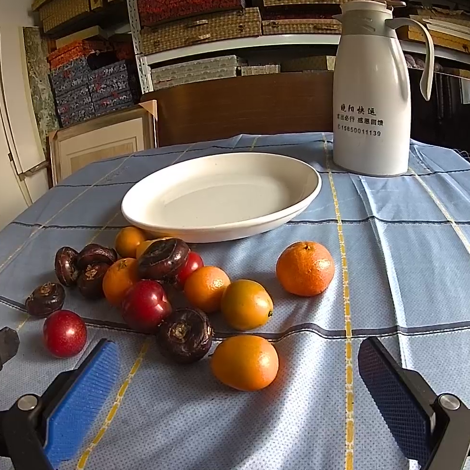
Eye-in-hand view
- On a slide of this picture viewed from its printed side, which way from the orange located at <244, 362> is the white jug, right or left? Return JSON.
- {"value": "right"}
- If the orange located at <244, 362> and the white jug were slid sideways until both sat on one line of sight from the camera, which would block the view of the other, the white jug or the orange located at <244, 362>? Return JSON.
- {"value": "the orange"}
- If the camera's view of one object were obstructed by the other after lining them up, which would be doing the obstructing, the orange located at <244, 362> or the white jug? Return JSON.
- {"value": "the orange"}
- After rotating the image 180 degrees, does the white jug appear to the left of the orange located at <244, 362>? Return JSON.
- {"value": "yes"}
